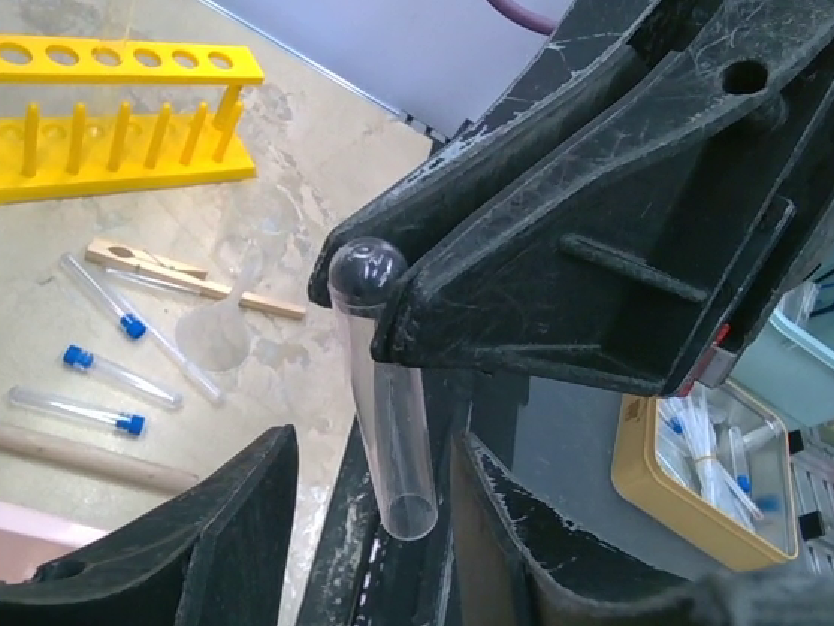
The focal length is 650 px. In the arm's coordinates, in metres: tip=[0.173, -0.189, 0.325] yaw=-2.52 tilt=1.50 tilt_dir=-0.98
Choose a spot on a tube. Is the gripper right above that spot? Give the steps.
Tube: pixel (366, 265)
Spot straight below the gripper: (372, 440)
Error right in the image: about -0.025 m
Error up in the image: about -0.004 m
Image right, in the arm's axes = (cos(yaw), sin(yaw)) = (cos(-2.52), sin(-2.52)) = (-0.813, -0.582)
Image up, in the arm's axes = (-sin(yaw), cos(yaw)) = (0.582, -0.813)
Move = error right * image right + error up * image up = -0.025 * (-0.813, -0.582) + (-0.004) * (0.582, -0.813) = (0.018, 0.018) m
New position = tip + move = (0.173, -0.189) + (0.018, 0.018) = (0.191, -0.171) m
Length of the move = sqrt(0.018^2 + 0.018^2) = 0.025 m
Lined up (within 0.02 m)? 0.025 >= 0.02, so no
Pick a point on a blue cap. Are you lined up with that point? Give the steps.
Blue cap: pixel (129, 425)
Spot straight below the gripper: (372, 440)
Error right in the image: about -0.052 m
Error up in the image: about 0.147 m
Image right, in the arm's axes = (cos(yaw), sin(yaw)) = (cos(-2.52), sin(-2.52)) = (-0.813, -0.582)
Image up, in the arm's axes = (-sin(yaw), cos(yaw)) = (0.582, -0.813)
Move = error right * image right + error up * image up = -0.052 * (-0.813, -0.582) + 0.147 * (0.582, -0.813) = (0.128, -0.089) m
New position = tip + move = (0.173, -0.189) + (0.128, -0.089) = (0.301, -0.278) m
Length of the move = sqrt(0.128^2 + (-0.089)^2) = 0.156 m
Lined up (within 0.02 m)? 0.156 >= 0.02, so no
